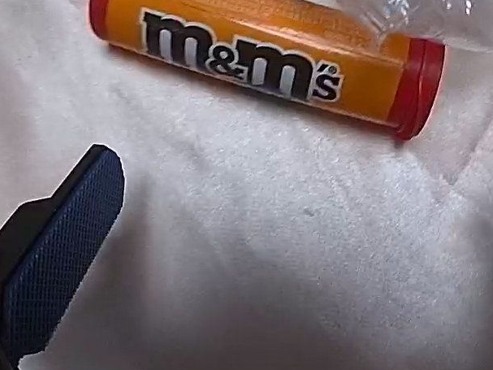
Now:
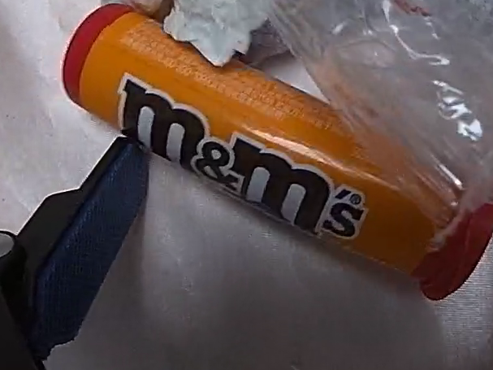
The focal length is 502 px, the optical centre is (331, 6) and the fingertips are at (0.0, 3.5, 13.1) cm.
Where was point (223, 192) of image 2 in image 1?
[232, 82]
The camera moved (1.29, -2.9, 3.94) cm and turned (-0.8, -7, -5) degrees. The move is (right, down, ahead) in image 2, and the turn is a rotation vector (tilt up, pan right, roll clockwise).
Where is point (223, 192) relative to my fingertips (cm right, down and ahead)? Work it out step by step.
In image 1: (232, 82)
Lens distortion: too large to triangulate
Estimated depth ≈ 11.4 cm
Right of the camera ≈ -2.6 cm
Down from the camera ≈ 4.5 cm
Offset = (right, down, depth) − fingertips = (-2.6, 4.5, 11.4) − (0.0, 3.5, 13.1) = (-2.6, 1.0, -1.7) cm
Between the fingers? maybe
